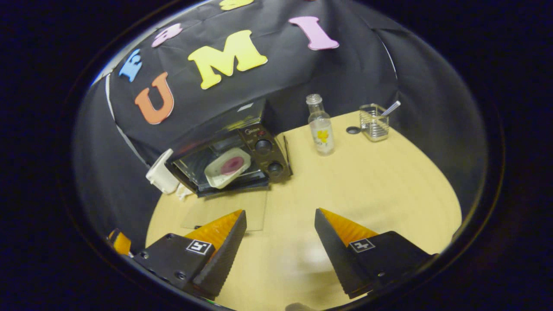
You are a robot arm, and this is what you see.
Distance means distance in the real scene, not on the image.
The distance separating the point at (216, 68) and the point at (319, 130) is roughly fifty-eight centimetres.
The real-world distance between the point at (357, 74) and the point at (287, 69) is approximately thirty-five centimetres.
When the point at (319, 130) and the point at (287, 69) are compared by camera distance, the farther is the point at (287, 69).
The range from the camera to the point at (205, 106) is fifty-eight centimetres.
Looking through the camera, the point at (229, 137) is about twenty-eight centimetres away.
